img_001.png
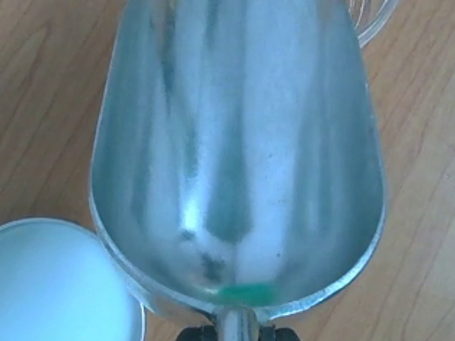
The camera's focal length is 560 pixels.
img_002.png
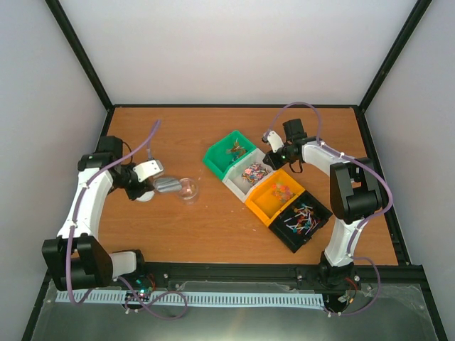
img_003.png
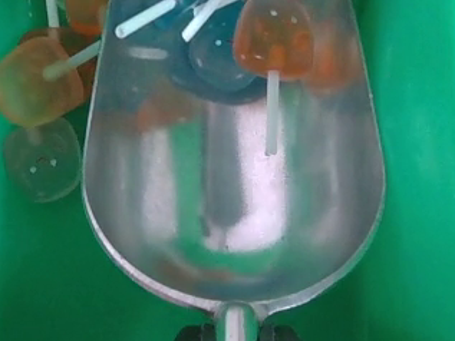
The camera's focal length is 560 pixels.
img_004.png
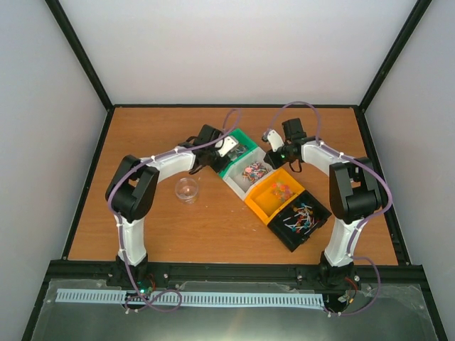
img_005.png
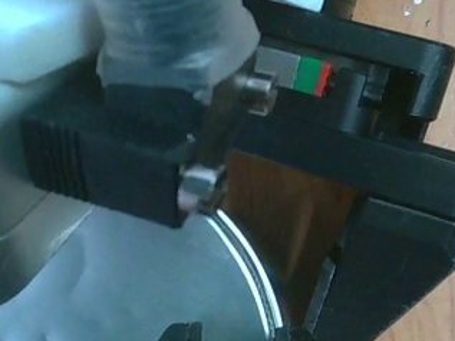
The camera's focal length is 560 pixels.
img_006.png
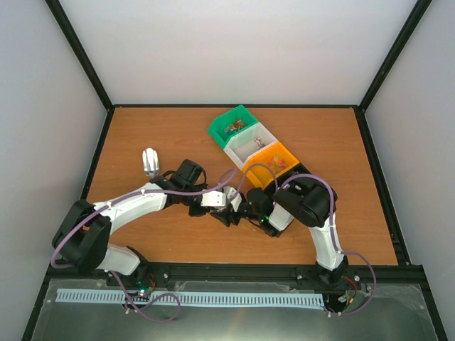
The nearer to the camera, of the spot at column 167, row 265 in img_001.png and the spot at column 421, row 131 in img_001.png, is the spot at column 167, row 265 in img_001.png.
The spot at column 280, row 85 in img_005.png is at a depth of 100 millimetres.
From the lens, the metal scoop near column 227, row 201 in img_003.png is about 120 millimetres away.
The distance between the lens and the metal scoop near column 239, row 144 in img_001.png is 138 millimetres.
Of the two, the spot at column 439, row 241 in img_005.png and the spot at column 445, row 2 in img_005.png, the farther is the spot at column 445, row 2 in img_005.png.
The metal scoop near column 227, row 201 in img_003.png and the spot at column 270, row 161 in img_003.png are 13 millimetres apart.
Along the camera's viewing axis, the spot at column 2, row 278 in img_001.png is 238 millimetres out.
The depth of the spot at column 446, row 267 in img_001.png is 234 millimetres.
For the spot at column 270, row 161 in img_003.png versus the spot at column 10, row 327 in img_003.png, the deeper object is the spot at column 10, row 327 in img_003.png.
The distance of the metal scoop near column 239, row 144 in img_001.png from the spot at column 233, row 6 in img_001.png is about 41 millimetres.
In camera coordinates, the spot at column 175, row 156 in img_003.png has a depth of 124 millimetres.
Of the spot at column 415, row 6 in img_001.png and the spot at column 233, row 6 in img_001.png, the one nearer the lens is the spot at column 233, row 6 in img_001.png.
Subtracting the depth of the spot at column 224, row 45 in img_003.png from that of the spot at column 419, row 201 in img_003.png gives -36 millimetres.
